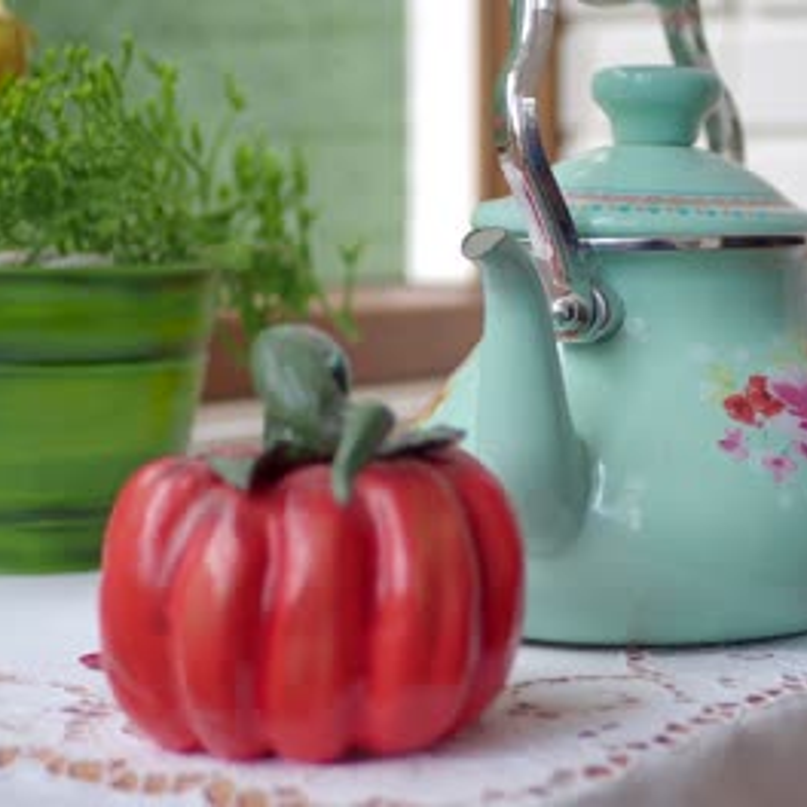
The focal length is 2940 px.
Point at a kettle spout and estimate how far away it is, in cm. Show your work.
Location: (527, 398)
Endpoints: (493, 230), (554, 551)
Size in the image = √((554 − 493)² + (551 − 230)²) = 327 px
Actual size ≈ 11.0 cm
Depth = focal length × actual size / size in the image = 2940 × 11.0 / 327 = 98.9 cm
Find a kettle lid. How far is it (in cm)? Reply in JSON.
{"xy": [664, 172], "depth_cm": 104.9}
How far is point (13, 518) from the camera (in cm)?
117.2
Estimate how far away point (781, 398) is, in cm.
103.8
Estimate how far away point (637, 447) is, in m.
1.014
